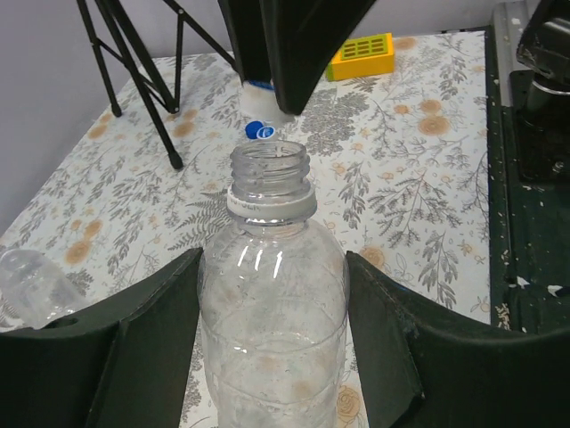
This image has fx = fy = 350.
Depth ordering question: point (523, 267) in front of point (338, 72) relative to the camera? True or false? True
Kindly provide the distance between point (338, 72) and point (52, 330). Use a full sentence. The real-world distance between point (338, 72) and point (52, 330) is approximately 58.7 centimetres.
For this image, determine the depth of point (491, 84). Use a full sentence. The distance between the camera and point (491, 84) comes out to 49.3 centimetres.
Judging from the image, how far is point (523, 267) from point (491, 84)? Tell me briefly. The estimated distance from point (491, 84) to point (523, 267) is 29.1 centimetres.
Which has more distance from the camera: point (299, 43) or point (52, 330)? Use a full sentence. Comparing how far point (52, 330) and point (299, 43) are from the camera, the farther is point (299, 43).
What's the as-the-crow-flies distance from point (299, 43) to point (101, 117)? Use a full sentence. The real-world distance between point (299, 43) and point (101, 117) is approximately 68.3 centimetres.
